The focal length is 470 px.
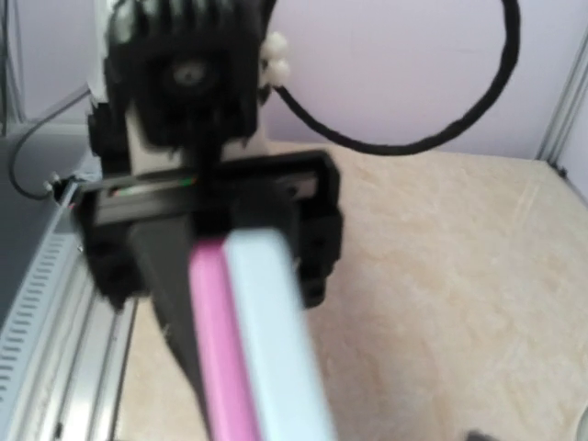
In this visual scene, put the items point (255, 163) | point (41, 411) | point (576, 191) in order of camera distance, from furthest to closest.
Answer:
point (576, 191)
point (41, 411)
point (255, 163)

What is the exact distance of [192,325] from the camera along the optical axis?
5.05 inches

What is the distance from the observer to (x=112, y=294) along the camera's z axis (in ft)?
0.589

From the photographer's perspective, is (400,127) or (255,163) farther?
(400,127)

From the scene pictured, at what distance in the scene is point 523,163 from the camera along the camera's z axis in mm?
838

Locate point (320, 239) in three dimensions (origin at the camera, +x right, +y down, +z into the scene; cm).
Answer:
(1.3, 0.8, 19.1)

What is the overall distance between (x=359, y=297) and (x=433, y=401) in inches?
5.67

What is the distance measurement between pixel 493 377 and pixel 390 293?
0.479 feet

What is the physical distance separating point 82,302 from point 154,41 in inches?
16.71

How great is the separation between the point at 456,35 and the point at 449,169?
230 millimetres

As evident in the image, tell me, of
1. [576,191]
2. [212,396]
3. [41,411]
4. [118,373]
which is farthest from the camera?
[576,191]

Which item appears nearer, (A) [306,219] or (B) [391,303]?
(A) [306,219]

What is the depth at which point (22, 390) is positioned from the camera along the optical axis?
368 mm

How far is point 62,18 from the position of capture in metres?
0.663

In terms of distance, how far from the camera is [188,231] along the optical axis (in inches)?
5.82

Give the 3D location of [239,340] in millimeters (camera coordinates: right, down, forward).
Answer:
(-9, 21, 80)

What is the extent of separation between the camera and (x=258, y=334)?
0.080m

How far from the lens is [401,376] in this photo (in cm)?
43.4

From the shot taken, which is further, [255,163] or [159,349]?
[159,349]

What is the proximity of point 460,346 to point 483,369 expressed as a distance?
0.035 m

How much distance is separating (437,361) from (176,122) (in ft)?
1.349

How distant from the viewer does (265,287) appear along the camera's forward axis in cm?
8.8

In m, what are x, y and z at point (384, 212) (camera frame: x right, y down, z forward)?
(0.134, -0.011, 0.651)
